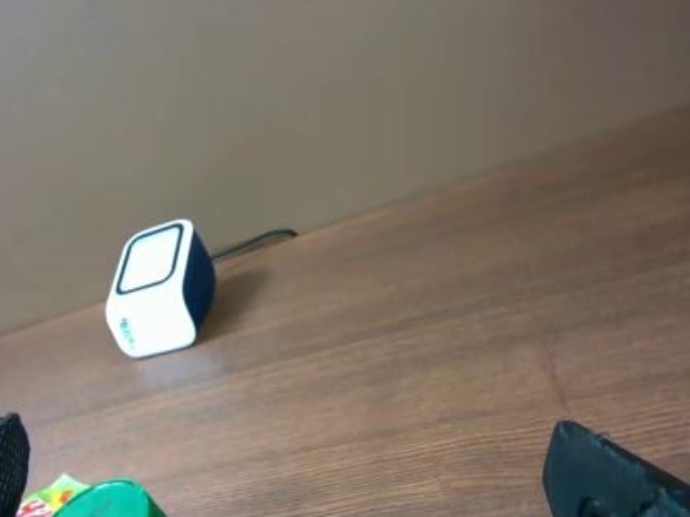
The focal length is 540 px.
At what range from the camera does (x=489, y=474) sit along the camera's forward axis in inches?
11.48

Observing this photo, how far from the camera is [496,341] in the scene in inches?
14.76

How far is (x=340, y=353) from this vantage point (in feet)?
1.390

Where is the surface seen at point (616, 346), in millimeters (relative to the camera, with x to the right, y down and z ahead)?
(159, 52, 339)

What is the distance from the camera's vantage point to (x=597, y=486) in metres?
0.085

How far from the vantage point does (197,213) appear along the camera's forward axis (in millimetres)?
628

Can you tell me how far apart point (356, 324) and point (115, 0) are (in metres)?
0.396

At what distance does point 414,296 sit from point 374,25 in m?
0.272

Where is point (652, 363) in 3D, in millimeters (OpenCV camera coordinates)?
(170, 58, 320)

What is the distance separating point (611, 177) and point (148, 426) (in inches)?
17.89

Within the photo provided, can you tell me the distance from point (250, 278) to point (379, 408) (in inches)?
10.78

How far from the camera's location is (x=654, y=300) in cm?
36.1

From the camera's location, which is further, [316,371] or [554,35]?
[554,35]

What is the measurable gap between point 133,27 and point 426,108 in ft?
1.025

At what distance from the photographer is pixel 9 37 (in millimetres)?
521

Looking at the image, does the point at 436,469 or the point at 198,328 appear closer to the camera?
the point at 436,469

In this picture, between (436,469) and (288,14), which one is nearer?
(436,469)

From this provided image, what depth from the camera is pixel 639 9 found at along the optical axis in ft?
1.742

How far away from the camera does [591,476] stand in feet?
0.282

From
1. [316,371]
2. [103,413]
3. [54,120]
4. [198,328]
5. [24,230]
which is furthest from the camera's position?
[24,230]

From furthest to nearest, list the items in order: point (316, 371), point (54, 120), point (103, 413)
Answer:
1. point (54, 120)
2. point (103, 413)
3. point (316, 371)

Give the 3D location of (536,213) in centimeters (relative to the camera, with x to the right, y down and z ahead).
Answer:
(16.8, -4.0, 49.8)

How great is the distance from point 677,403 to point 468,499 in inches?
4.62
